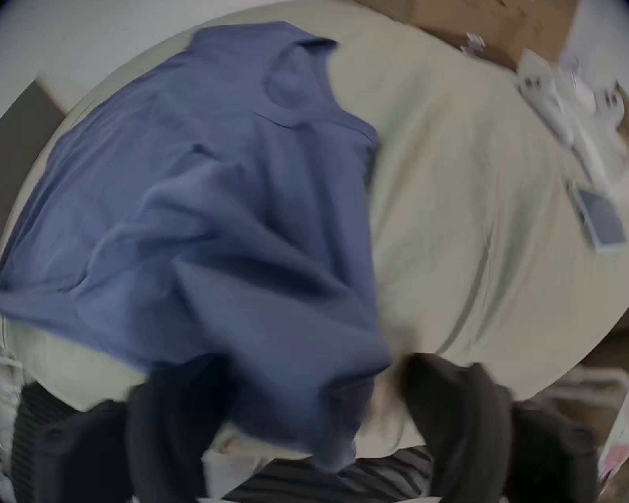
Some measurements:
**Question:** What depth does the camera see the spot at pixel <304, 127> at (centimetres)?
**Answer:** 14.2 cm

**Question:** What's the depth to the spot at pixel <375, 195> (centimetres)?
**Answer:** 12.0 cm

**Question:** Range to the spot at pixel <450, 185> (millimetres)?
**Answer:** 119 mm

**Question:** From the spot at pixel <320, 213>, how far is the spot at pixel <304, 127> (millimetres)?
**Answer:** 69 mm

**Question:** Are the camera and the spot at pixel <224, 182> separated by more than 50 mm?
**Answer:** yes

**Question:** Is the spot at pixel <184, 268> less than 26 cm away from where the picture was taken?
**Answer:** yes

